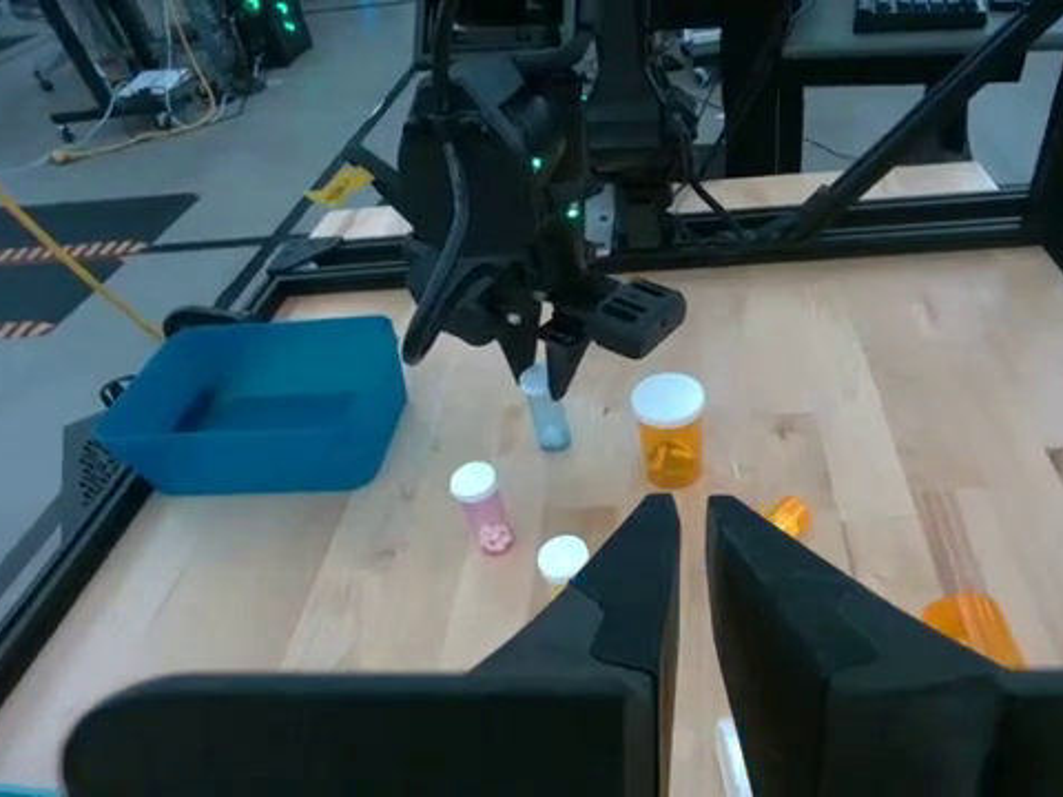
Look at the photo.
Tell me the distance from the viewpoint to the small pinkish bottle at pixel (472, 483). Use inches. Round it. 16
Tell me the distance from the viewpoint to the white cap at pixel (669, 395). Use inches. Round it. 18
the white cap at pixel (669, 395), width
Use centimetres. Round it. 5
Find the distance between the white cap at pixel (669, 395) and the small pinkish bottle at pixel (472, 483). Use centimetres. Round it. 13
